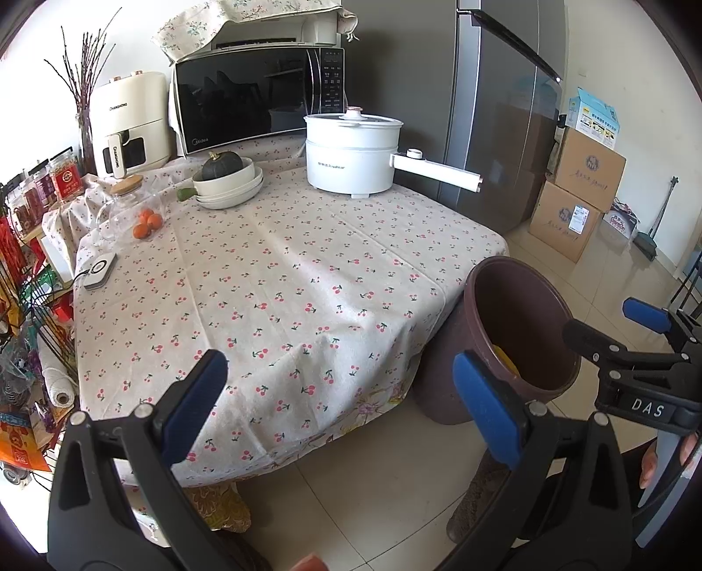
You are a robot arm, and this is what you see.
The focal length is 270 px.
**Let me check the distance from the point at (379, 78) to the white electric pot at (353, 154).**
around 17.3 in

**Tell me if the white electric pot at (353, 154) is beyond 30 in from the camera. Answer yes or no.**
no

**Which object, the cherry-print cloth at (281, 281) or the point at (267, 326), has more distance to the camera?**
the cherry-print cloth at (281, 281)

**Compare the depth of the point at (159, 472) and the point at (205, 347); which is closer to the camera?**
the point at (159, 472)

**Is distance camera to the point at (485, 293) smaller than 10 in? Answer yes or no.**
no

**Say the depth of the point at (379, 78).**
around 27.7 in

**depth from camera for the point at (190, 127)**
around 19.4 in

